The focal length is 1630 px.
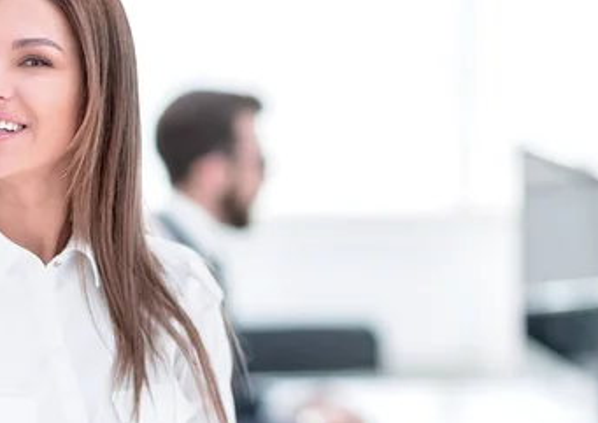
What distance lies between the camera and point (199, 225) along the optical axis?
3556 mm

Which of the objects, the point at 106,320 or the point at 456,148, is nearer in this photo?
the point at 106,320

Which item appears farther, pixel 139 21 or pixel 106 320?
pixel 139 21

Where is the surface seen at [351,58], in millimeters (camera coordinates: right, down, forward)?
(202, -588, 6321)

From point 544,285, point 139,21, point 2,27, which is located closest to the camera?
point 2,27

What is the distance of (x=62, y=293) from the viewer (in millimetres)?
1752

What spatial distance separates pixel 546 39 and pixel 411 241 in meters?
0.94

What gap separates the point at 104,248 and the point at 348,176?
184 inches

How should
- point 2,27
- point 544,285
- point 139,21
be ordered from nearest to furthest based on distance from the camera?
point 2,27
point 544,285
point 139,21

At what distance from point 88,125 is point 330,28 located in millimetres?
4673

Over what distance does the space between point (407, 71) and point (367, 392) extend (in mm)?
2768

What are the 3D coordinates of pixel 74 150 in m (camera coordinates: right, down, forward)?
(-0.23, -0.06, 1.69)

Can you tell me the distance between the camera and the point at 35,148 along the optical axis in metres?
1.64

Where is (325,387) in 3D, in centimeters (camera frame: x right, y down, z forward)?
(6, 40, 372)

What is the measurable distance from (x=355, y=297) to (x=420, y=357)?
355 mm

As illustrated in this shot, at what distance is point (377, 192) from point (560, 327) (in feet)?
9.81

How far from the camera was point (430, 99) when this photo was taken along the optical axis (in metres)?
6.41

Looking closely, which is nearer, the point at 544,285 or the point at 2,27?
the point at 2,27

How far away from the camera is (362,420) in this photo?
3.49m

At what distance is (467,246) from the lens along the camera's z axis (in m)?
6.42

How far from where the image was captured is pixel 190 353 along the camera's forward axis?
178 cm

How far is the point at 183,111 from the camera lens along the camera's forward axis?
3.67 metres

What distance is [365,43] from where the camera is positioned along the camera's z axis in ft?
20.8
